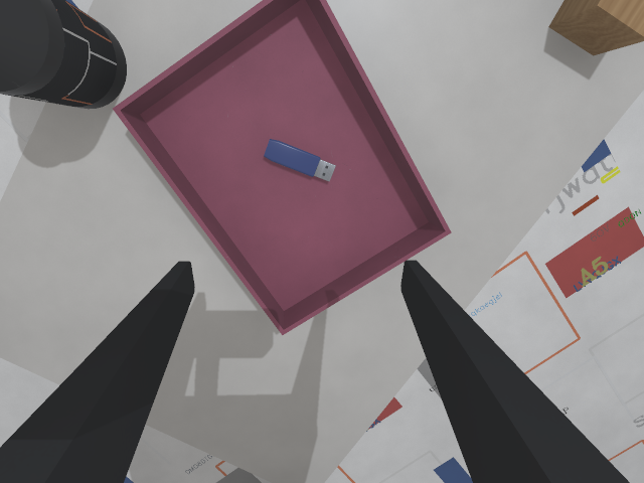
- Quick check: how far is pixel (365, 61) from the cube at (608, 22), in cm?
- 14.1 centimetres
- Quick check: how far is the tray at (266, 201) from pixel (19, 102), in cm?
- 17.3 centimetres
- Quick check: how far is the plug at (298, 160) from the bottle at (15, 47), in cm?
- 15.2 centimetres
- Quick check: how far is pixel (235, 267) from pixel (111, 20), in cm?
- 17.4 centimetres
- Quick check: how far is pixel (537, 284) from pixel (504, 150), in cm?
- 11.4 centimetres
- Distance from camera: which is greater, the plug at (298, 160) or the bottle at (15, 47)?
- The plug
- i need the depth for the cube at (608, 22)
Give it in cm.
- 21.9 centimetres
- Looking at this photo, what's the depth of the tray at (266, 201), in cm?
- 25.6 centimetres
